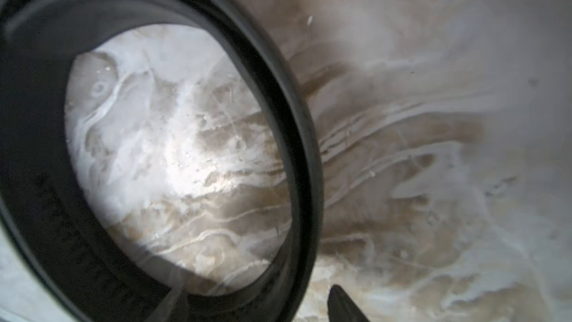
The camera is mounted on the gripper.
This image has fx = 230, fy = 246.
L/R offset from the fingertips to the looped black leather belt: 6.8 cm left.
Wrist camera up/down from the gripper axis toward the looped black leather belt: Up.
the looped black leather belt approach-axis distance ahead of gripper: 2.4 cm.
